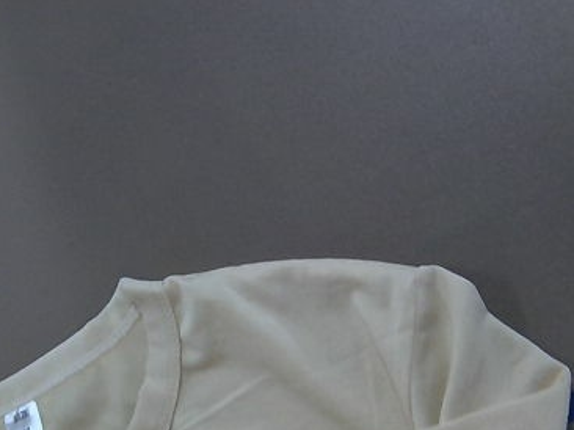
I'm trying to tell which is farther from the camera, pixel (201, 201) or pixel (552, 325).
The more distant is pixel (201, 201).
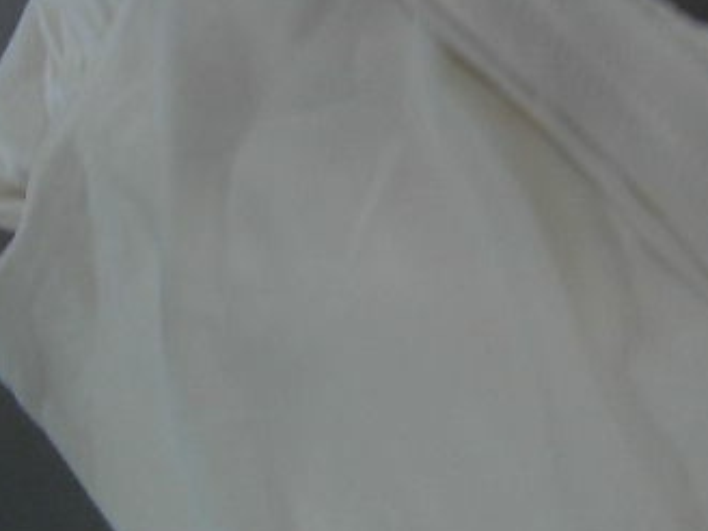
I'm trying to tell which is farther from the camera, pixel (557, 197) or pixel (124, 96).
The more distant is pixel (124, 96).
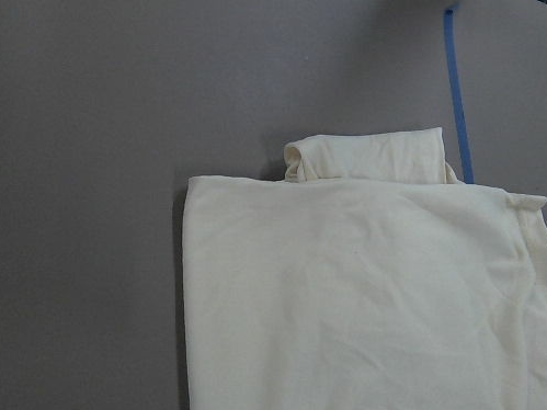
I'm trying to tell which is farther from the camera, pixel (505, 168) or pixel (25, 269).
The more distant is pixel (505, 168).
